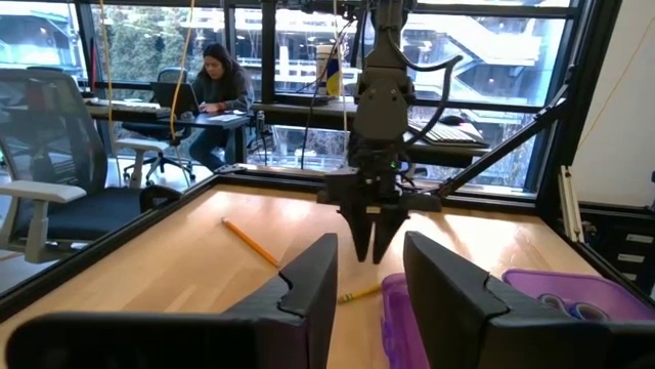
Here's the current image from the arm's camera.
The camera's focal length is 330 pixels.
Pixel (494,197) is how far from the camera? In cm, please. Digits only.
73
Straight-line distance, pixel (463,88) to pixel (20,251)? In cm, please. Digits only.
328
If I drew a straight line from pixel (144,62) to pixel (252,23), how long would it be? In cm, please. Digits only.
117
